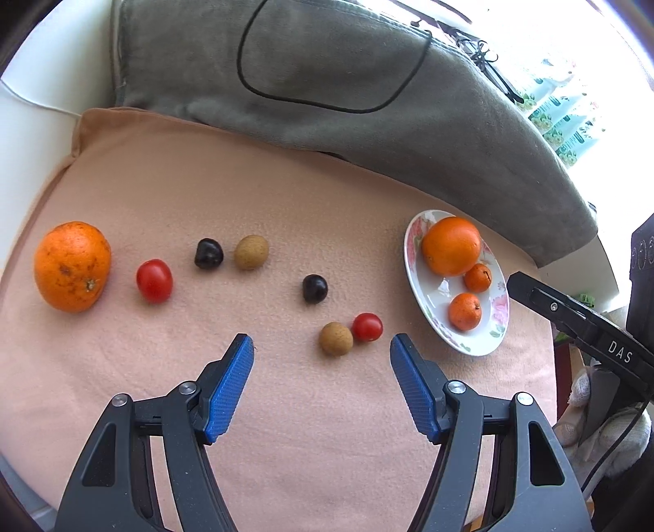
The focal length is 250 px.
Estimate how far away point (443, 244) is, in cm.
23.4
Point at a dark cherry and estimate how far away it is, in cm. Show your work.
Position in the image: (315, 289)
Edge pixels: (315, 273), (315, 304)
Apparent size = 304 - 273 = 31 px
Physical size ~ 2.5 cm
Distance from the camera = focal length * physical size / apparent size = 250 * 2.5 / 31 = 20.2 cm
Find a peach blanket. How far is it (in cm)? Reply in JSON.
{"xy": [286, 430], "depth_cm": 16.0}
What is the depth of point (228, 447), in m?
0.14
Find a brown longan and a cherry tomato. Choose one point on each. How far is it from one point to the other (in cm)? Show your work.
Brown longan: pixel (335, 338), depth ~ 18.7 cm
Cherry tomato: pixel (367, 326), depth ~ 20.1 cm
Difference across the image ~ 2.7 cm
Depth difference = 20.1 - 18.7 = 1.4 cm
Distance = sqrt(difference across the image**2 + depth difference**2) = sqrt(2.7**2 + 1.4**2) = 3.0 cm
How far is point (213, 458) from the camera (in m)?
0.13
